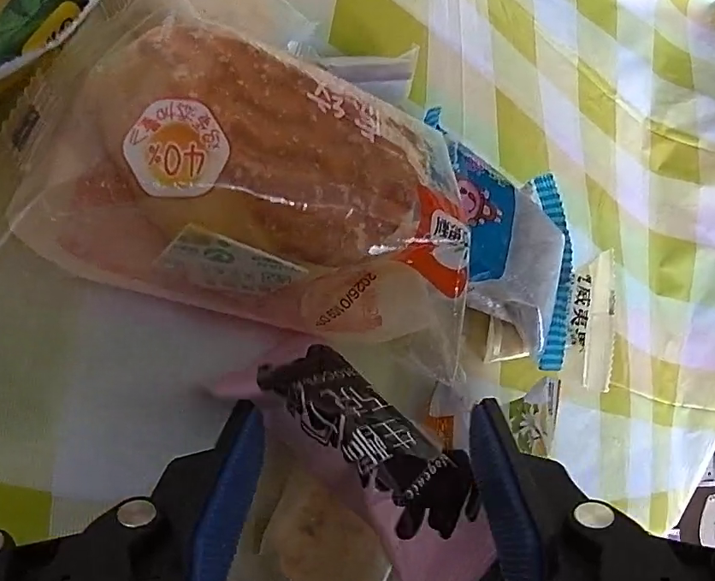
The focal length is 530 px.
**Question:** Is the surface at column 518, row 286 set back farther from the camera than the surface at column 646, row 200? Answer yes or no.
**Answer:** No.

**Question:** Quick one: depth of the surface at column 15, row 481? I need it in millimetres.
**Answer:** 95

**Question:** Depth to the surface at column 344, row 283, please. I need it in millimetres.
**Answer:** 129

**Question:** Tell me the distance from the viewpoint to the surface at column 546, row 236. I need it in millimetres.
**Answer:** 186

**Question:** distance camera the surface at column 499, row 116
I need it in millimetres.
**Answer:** 269

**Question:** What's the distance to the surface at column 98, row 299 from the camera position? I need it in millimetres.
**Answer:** 118

